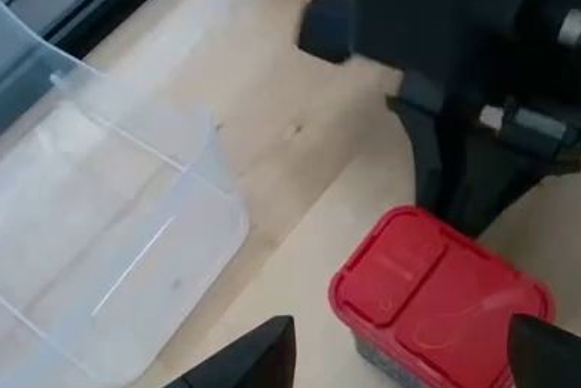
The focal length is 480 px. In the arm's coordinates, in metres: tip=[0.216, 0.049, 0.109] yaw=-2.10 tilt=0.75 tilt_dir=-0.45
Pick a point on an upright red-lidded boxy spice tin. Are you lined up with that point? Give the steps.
Upright red-lidded boxy spice tin: at (439, 330)
Spot straight below the gripper: (395, 371)
Gap right in the picture ≈ 0.014 m
Gap up in the picture ≈ 0.012 m
Picture right, in the arm's axes = (cos(yaw), sin(yaw)) = (cos(-2.10), sin(-2.10)) = (-0.505, -0.863)
Picture up, in the arm's axes = (-sin(yaw), cos(yaw)) = (0.863, -0.505)
Move = gap right * picture right + gap up * picture up = 0.014 * (-0.505, -0.863) + 0.012 * (0.863, -0.505) = (0.003, -0.018) m
Goal = tip + move = (0.216, 0.049) + (0.003, -0.018) = (0.219, 0.031) m
Length of the move = sqrt(0.003^2 + (-0.018)^2) = 0.018 m
Lined up (within 0.02 m)? 0.018 < 0.02, so yes
